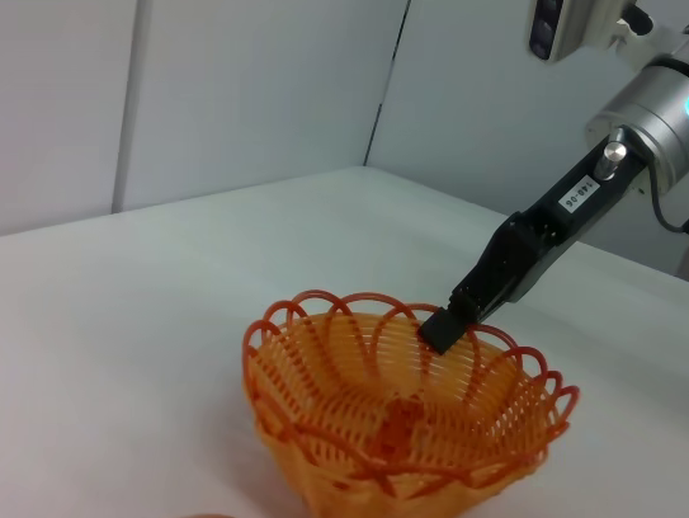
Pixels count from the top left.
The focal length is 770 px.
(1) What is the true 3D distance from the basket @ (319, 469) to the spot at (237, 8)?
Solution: 16.5 in
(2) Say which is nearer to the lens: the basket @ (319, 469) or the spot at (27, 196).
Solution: the basket @ (319, 469)
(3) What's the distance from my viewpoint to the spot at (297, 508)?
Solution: 12.2 in
